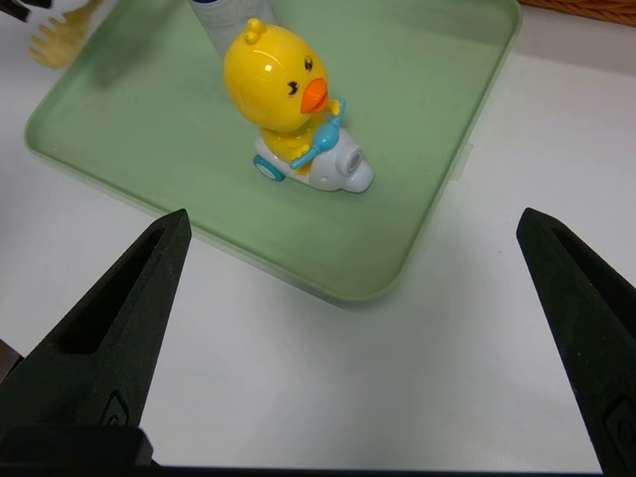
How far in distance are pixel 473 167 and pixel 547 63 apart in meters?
0.100

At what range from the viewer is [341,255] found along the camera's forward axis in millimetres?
290

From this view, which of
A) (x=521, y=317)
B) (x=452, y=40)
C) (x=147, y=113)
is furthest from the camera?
(x=147, y=113)

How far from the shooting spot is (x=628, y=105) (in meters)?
0.284

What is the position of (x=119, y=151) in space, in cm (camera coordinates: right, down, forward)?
(-17.4, -7.6, 37.4)

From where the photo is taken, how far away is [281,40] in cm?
22.0

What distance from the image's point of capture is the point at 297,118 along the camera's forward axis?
0.236 m

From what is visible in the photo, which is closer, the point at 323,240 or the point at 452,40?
the point at 323,240

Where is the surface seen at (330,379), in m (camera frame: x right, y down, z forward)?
(0.008, 0.087, 0.264)

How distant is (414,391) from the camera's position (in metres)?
0.251

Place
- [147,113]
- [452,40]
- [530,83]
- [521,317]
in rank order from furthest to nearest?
1. [147,113]
2. [452,40]
3. [530,83]
4. [521,317]

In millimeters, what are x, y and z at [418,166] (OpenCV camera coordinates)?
(70, -50, 301)

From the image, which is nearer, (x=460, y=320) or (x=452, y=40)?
(x=460, y=320)

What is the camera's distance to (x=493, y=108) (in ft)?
1.006

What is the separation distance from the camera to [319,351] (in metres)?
0.272

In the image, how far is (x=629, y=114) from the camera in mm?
282

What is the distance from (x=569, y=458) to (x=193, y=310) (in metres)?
0.243

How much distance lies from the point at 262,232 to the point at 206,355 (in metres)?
0.093

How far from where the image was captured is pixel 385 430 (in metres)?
0.247

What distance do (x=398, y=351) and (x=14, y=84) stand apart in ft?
1.561

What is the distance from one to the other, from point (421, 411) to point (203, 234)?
19.2 cm

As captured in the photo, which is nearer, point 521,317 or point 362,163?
point 521,317

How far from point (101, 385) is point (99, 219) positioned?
12.76 inches
